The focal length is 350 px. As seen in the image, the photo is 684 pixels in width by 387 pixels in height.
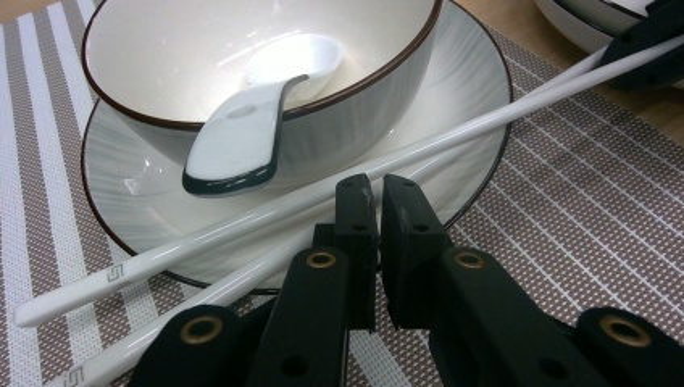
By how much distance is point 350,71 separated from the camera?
0.162m

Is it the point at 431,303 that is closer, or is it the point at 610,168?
the point at 431,303

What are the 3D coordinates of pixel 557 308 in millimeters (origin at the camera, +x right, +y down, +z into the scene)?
(75, 40, 121)

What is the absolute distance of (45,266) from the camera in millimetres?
155

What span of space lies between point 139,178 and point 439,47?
152mm

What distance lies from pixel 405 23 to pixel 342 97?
7.3 cm

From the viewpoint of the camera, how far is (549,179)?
0.483 feet

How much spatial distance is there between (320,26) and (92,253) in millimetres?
147

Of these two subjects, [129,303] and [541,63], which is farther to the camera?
[541,63]

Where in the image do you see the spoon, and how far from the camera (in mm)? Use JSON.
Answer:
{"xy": [242, 134], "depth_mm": 67}

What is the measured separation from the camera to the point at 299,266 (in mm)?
65

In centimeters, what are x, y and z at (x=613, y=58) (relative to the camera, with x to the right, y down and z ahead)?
(9.9, -4.9, 12.6)

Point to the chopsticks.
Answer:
[452, 134]

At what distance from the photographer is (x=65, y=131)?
0.656 feet

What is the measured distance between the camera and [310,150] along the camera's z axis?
96 millimetres

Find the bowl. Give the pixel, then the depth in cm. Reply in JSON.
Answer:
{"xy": [204, 78], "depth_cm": 14.9}

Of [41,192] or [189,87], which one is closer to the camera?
[189,87]

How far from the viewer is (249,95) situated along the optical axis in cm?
8.0

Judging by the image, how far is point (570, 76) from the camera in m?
0.135

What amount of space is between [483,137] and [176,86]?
0.393 feet
